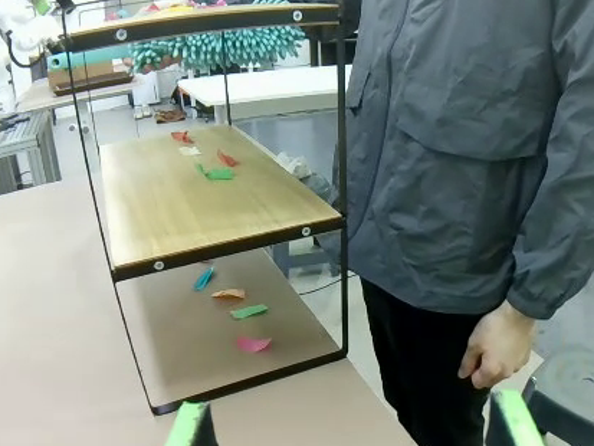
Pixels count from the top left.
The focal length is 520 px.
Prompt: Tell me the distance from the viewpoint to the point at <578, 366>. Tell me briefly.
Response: About 42.3 inches from the camera.

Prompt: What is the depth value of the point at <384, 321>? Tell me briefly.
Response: About 32.1 inches from the camera.

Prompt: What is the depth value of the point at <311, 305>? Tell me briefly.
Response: 85.5 inches or so.

